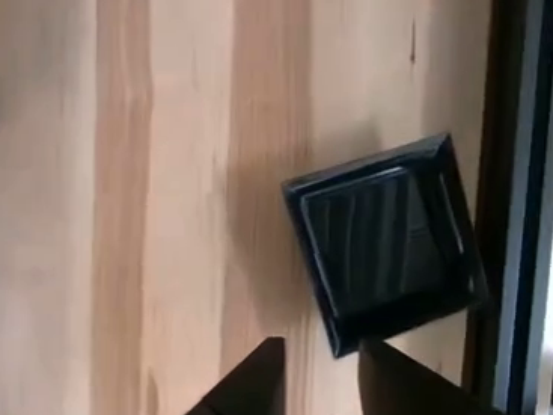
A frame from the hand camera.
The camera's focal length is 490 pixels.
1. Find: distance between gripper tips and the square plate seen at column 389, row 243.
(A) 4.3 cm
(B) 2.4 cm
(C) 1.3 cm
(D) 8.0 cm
D
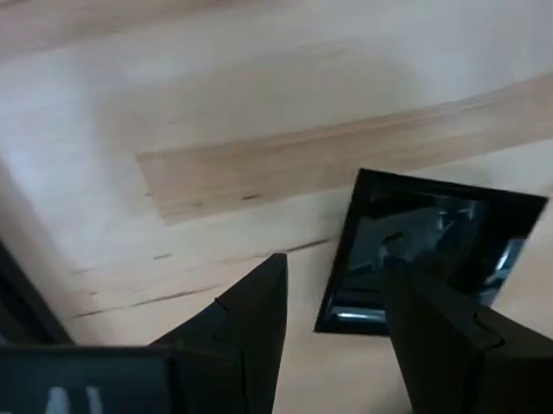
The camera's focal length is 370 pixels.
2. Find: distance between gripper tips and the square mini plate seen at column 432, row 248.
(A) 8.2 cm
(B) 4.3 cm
B
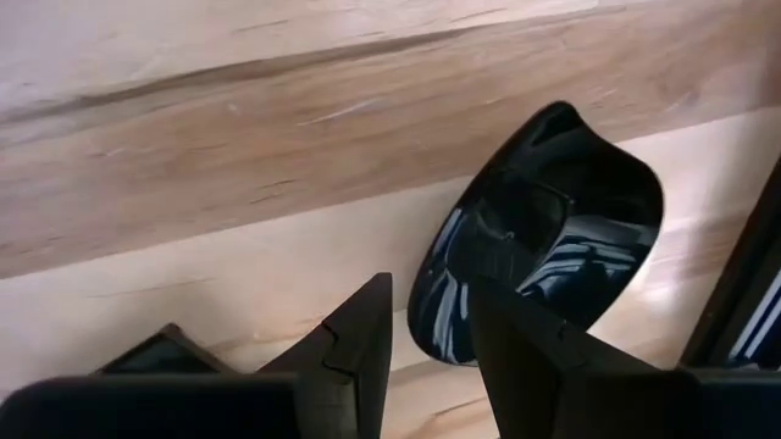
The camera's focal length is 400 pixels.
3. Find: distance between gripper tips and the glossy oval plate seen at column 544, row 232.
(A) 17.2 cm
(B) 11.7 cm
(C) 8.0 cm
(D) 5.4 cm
D
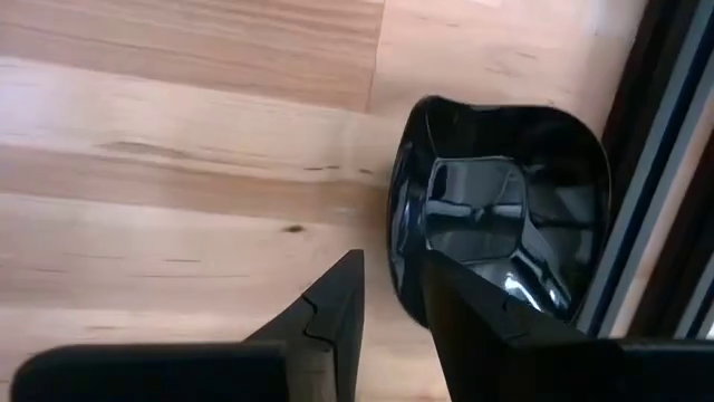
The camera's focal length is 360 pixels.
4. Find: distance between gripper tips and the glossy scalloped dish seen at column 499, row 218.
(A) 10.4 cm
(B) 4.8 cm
B
